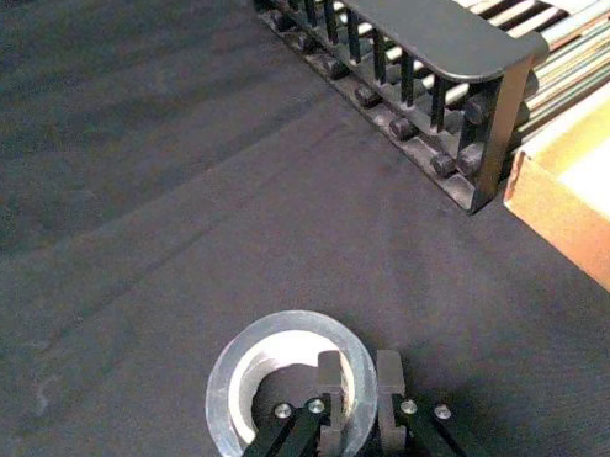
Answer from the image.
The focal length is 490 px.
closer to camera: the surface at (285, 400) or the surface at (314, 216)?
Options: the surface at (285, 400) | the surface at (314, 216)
the surface at (285, 400)
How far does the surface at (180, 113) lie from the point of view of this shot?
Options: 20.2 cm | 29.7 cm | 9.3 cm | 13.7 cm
29.7 cm
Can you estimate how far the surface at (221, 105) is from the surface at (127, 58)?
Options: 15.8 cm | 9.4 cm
9.4 cm
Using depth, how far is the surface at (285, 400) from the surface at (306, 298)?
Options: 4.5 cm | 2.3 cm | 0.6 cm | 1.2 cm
4.5 cm
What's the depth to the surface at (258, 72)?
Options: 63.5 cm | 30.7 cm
30.7 cm
